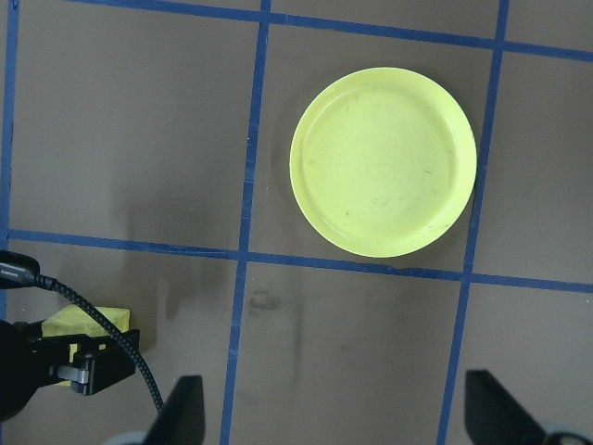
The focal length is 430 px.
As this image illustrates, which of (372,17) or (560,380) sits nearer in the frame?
(372,17)

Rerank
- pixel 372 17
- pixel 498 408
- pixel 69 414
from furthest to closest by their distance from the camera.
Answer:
1. pixel 69 414
2. pixel 372 17
3. pixel 498 408

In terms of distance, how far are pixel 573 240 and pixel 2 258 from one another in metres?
0.53

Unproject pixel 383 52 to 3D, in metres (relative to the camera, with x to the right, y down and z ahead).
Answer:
(0.082, -0.169, 0.426)

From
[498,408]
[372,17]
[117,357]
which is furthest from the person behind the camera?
[372,17]

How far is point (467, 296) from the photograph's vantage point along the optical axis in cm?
45.8

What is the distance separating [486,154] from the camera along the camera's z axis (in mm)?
441

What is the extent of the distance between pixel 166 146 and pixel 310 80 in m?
0.16

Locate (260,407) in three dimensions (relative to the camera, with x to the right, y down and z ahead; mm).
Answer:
(-43, 202, 466)

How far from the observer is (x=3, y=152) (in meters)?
0.42

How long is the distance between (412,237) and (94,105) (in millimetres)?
346

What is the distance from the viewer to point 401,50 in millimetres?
427

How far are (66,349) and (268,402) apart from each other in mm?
221

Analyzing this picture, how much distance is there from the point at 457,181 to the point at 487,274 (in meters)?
0.11

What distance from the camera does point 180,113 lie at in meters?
0.43

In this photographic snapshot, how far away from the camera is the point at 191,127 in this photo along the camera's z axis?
1.406 ft

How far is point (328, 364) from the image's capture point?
1.517 ft

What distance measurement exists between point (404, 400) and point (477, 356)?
0.307 feet

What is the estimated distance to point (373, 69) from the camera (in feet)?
1.35

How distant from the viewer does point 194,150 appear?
1.415 feet

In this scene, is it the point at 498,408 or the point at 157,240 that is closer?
the point at 498,408

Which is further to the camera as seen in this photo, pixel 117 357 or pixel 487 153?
pixel 487 153

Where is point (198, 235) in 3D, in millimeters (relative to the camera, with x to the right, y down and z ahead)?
(-104, 13, 441)
